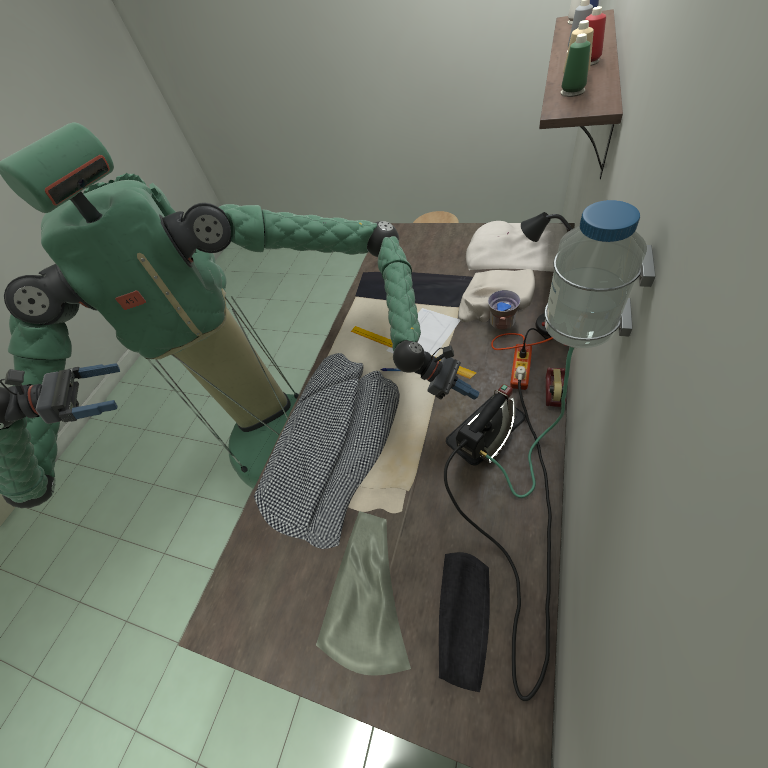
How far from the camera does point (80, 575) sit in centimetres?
200.2

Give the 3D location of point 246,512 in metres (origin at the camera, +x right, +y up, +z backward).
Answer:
(-0.408, -0.382, -1.186)

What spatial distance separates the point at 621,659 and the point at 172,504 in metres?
2.215

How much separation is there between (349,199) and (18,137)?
1949 millimetres

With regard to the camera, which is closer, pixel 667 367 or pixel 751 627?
pixel 751 627

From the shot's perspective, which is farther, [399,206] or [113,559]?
[399,206]

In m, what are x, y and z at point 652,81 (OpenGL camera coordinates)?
(0.466, 0.525, -0.693)

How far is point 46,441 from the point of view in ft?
3.713

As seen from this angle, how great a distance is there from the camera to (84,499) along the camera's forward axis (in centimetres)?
227.0

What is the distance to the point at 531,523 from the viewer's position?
102.3 cm

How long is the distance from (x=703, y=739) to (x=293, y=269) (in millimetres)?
3311

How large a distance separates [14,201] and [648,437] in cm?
300.9

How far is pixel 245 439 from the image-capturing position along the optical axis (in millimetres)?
2040

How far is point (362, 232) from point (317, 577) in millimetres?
1024

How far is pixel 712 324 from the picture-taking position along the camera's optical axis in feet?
1.171

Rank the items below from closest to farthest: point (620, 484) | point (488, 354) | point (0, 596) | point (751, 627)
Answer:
point (751, 627), point (620, 484), point (488, 354), point (0, 596)

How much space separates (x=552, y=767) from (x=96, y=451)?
2718 millimetres

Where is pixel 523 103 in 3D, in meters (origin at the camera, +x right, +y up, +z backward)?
(0.802, 1.612, -2.295)

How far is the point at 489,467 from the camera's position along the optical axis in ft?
3.713

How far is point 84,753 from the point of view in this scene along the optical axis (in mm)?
1560

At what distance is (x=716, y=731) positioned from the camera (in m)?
0.274

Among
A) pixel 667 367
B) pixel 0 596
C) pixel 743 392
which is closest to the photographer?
pixel 743 392

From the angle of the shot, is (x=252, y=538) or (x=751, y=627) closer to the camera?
(x=751, y=627)
